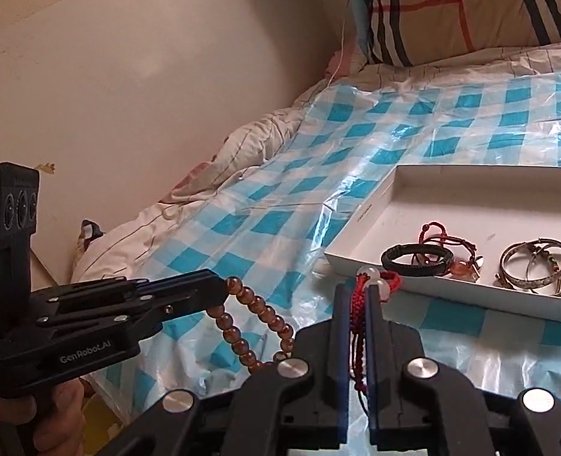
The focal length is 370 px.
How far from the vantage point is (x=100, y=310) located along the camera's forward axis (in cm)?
16.9

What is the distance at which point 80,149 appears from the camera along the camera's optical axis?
2.625ft

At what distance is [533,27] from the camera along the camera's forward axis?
26.34 inches

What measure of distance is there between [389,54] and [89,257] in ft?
3.253

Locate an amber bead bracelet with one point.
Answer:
(251, 324)

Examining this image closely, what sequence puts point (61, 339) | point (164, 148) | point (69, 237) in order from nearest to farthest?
1. point (61, 339)
2. point (69, 237)
3. point (164, 148)

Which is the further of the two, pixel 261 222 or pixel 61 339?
pixel 261 222

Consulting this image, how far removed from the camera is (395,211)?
47.4 cm

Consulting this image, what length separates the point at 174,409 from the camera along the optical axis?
6.9 centimetres

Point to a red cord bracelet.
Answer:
[442,234]

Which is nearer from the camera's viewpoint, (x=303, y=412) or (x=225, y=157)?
(x=303, y=412)

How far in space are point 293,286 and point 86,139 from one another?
2.224 feet

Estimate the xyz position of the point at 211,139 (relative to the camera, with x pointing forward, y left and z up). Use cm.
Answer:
(104.5, 20.8, 25.2)

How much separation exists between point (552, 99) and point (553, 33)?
344mm

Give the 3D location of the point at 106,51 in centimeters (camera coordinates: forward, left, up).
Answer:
(80.7, 47.8, 43.8)

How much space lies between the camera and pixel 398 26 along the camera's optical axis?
36.59 inches

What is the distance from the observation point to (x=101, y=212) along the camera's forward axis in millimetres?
848

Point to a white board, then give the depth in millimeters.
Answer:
(115, 93), 844 millimeters

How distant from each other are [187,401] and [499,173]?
0.429 m

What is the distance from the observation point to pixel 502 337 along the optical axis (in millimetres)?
257

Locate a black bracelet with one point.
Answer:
(415, 255)
